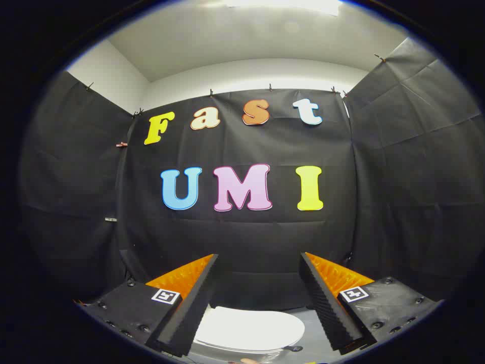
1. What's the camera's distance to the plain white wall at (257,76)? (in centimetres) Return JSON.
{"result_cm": 129.2}
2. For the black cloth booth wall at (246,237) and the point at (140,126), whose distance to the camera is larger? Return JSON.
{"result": "point at (140,126)"}
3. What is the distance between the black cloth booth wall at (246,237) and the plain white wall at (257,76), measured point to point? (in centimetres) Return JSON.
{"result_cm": 160.1}
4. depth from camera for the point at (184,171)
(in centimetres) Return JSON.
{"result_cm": 106.9}
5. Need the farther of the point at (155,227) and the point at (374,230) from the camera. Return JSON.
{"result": "point at (155,227)"}
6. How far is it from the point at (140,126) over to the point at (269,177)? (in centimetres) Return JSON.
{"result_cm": 131.5}
